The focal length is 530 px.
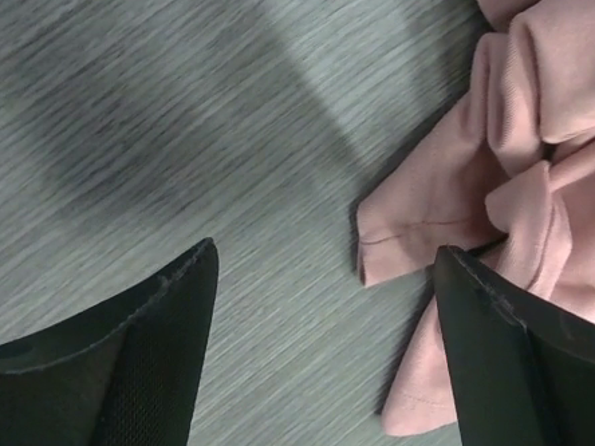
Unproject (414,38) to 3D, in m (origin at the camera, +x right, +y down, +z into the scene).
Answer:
(0.036, -0.057, 0.158)

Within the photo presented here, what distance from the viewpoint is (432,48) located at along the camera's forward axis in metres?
0.161

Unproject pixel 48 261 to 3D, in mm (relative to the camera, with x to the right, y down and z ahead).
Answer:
(-71, 11, 158)

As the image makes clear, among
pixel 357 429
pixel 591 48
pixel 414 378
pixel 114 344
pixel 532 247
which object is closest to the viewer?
pixel 114 344

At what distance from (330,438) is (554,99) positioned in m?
0.178

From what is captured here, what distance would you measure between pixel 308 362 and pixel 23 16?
0.503 feet

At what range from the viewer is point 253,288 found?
0.186m

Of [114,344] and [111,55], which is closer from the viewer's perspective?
[114,344]

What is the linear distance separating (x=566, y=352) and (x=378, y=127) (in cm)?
11.3

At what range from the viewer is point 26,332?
0.547 ft

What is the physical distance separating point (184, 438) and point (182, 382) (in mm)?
13

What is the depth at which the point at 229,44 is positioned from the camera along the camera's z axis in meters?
0.142

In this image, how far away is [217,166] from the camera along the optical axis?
159 millimetres

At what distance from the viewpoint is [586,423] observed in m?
0.062

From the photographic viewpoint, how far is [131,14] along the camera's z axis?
0.131 metres

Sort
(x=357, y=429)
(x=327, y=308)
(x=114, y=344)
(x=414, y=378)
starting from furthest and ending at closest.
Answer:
(x=357, y=429), (x=414, y=378), (x=327, y=308), (x=114, y=344)

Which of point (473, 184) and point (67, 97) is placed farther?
point (473, 184)

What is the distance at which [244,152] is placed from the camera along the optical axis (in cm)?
15.9

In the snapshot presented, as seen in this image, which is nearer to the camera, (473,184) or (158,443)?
(158,443)

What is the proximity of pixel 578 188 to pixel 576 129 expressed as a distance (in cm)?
2.5

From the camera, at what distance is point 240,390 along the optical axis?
0.687 feet

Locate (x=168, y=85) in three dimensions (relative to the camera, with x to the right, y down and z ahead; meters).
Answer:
(-0.035, -0.037, 0.142)

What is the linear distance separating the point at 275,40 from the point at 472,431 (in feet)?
0.361
